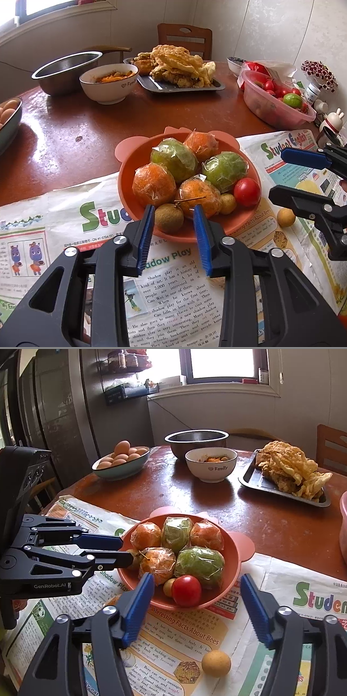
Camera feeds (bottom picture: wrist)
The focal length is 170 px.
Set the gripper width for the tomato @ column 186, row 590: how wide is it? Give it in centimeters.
About 2.8 cm, judging by the image.
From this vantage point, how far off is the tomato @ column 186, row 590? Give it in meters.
It's roughly 0.146 m from the lens.
